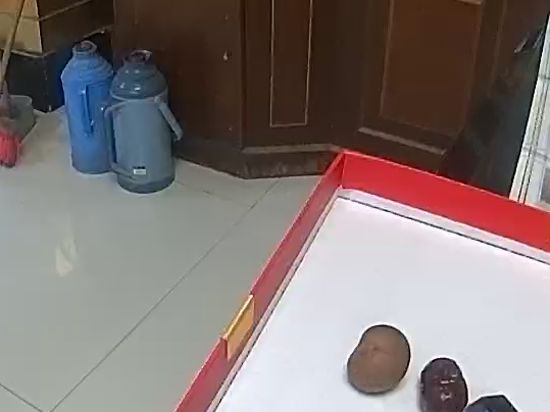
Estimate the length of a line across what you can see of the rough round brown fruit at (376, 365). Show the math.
Real size ≈ 2.7 cm
Edges: (362, 391), (397, 329)
Apparent size = sqrt((397 - 362)^2 + (391 - 329)^2) = 71 px
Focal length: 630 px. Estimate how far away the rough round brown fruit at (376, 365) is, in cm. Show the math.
Depth = focal length * real size / apparent size = 630 * 2.7 / 71 = 24.0 cm
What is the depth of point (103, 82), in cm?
163.7
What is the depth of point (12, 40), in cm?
200.2
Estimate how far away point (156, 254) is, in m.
1.525
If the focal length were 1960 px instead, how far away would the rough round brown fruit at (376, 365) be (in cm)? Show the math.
Depth = focal length * real size / apparent size = 1960 * 2.7 / 71 = 74.5 cm
